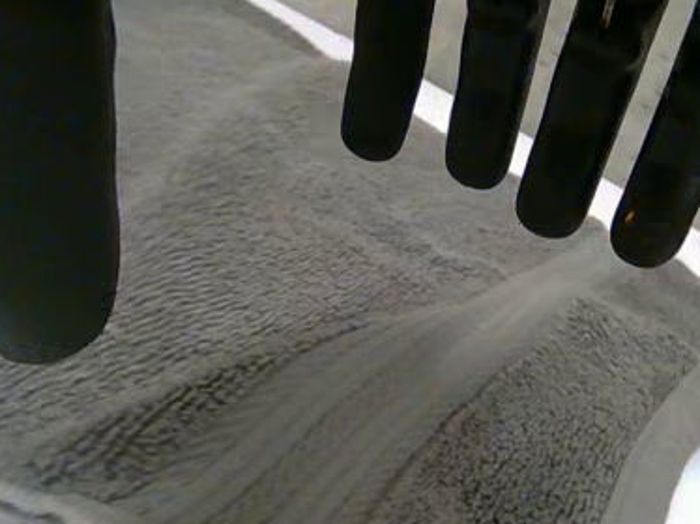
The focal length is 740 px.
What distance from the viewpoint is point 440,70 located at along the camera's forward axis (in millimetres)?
639

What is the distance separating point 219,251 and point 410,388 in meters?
0.08

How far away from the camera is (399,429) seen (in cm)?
20.1

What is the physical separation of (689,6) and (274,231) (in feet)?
1.33

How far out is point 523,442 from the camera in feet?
0.70

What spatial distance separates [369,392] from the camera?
0.21 meters

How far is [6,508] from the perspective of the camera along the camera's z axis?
0.14 metres

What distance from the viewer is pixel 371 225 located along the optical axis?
0.31 meters

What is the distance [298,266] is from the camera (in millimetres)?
262

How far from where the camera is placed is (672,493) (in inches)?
8.73

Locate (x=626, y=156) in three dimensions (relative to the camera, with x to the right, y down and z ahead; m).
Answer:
(0.217, -0.083, 0.573)

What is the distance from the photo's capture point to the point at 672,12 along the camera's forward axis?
1.749 ft

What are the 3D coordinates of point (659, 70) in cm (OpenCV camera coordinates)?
(23.2, -14.4, 54.6)

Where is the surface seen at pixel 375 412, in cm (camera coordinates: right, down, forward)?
(0.7, 4.2, 20.5)
